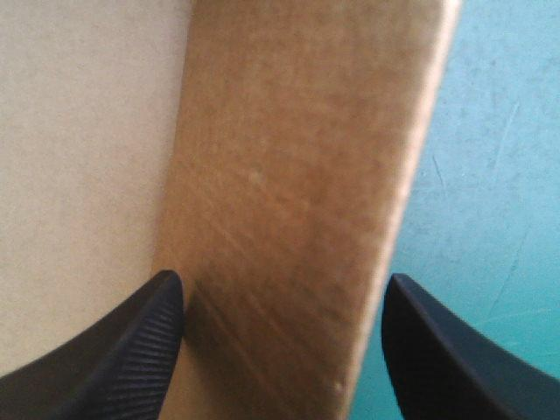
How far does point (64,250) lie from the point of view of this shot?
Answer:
around 0.170 meters
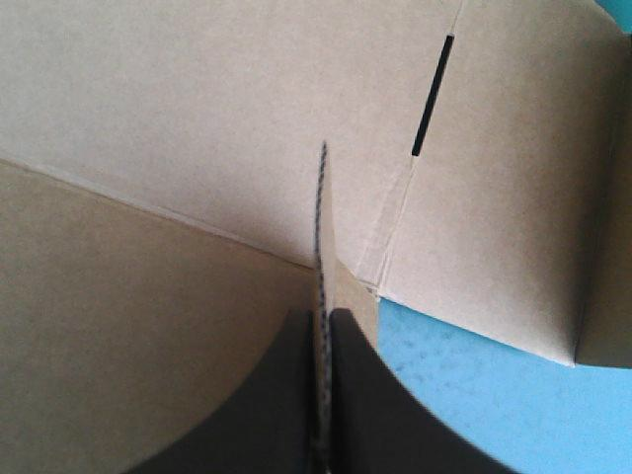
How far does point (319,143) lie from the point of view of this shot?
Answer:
around 0.200 meters
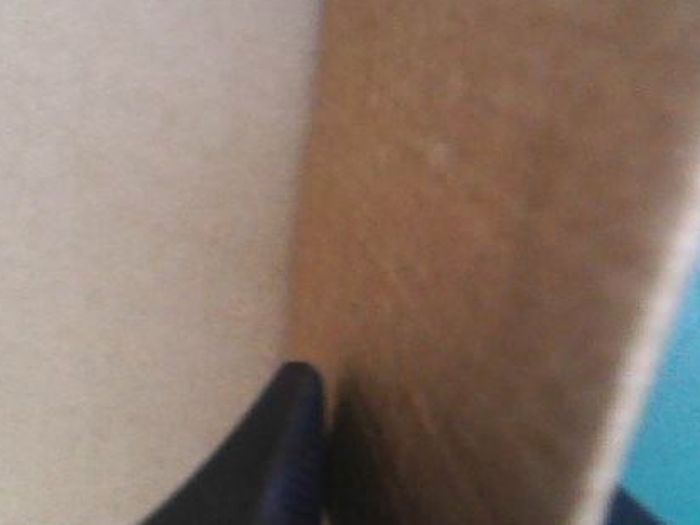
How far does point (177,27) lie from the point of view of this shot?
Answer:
around 0.155 meters
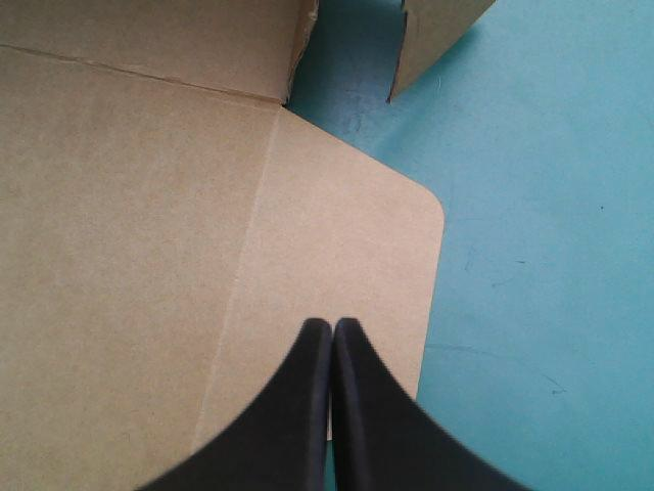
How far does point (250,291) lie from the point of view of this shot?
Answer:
around 0.252 meters
